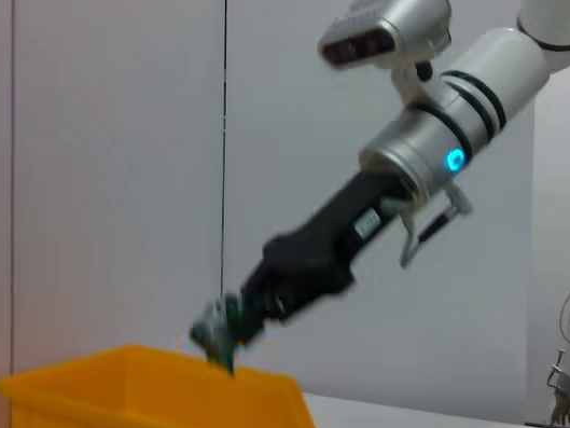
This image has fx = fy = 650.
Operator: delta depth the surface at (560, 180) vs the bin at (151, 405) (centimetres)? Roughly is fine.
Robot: 174 cm
